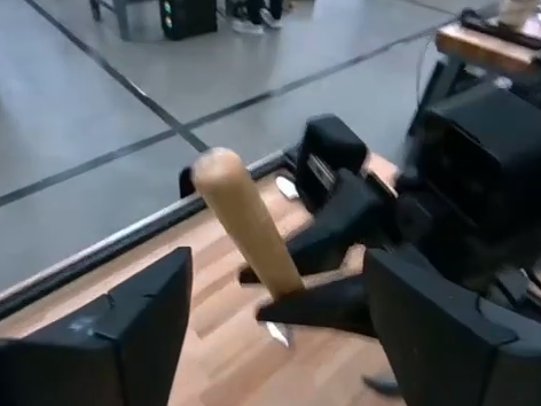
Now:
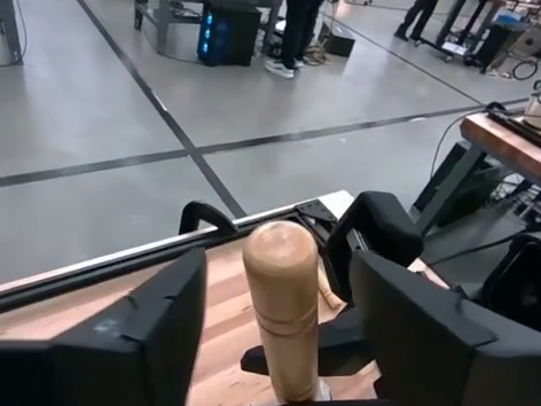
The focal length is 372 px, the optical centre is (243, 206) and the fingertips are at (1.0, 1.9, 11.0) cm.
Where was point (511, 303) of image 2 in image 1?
[436, 170]
